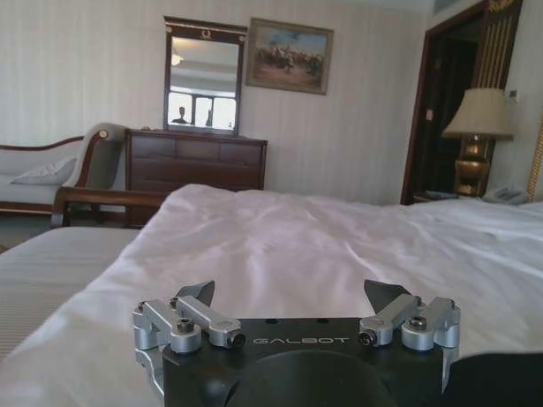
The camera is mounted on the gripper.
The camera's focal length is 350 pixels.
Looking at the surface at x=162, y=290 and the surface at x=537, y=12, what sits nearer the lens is the surface at x=162, y=290.
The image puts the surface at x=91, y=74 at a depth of 10.0 ft.
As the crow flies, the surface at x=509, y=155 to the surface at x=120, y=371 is 9.1 ft.
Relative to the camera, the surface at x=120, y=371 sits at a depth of 0.9 ft.
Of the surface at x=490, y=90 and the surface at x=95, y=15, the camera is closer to the surface at x=490, y=90.
